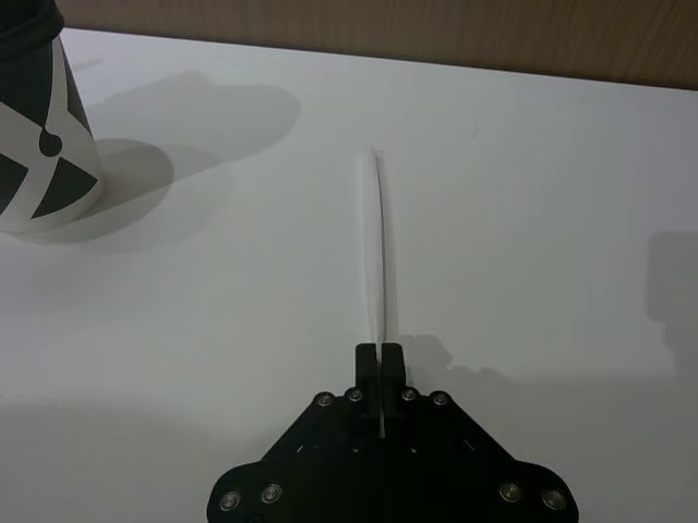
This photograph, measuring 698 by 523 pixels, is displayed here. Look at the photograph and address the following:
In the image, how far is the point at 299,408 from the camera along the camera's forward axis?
0.556ft

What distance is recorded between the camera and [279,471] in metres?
0.11

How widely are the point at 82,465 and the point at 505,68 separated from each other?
39.0cm

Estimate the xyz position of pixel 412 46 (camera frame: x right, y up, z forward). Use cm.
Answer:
(5.2, 18.2, 36.0)

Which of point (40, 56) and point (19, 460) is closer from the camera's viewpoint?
point (19, 460)

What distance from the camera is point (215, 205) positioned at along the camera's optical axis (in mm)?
241

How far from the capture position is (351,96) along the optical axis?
1.062 ft

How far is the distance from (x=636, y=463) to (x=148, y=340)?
202mm

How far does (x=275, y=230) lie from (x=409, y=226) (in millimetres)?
73

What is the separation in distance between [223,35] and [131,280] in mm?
275

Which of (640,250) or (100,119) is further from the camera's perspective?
(100,119)

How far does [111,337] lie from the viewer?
186 mm

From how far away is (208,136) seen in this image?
11.22 inches

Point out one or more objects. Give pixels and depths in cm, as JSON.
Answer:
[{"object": "straw", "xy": [377, 239], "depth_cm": 22.8}, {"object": "white table", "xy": [544, 219], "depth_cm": 24.7}]

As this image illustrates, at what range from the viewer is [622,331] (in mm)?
199

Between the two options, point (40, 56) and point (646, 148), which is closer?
point (40, 56)

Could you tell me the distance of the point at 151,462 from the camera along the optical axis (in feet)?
0.51

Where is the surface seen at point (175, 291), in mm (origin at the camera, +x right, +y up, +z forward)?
(-83, -14, 203)
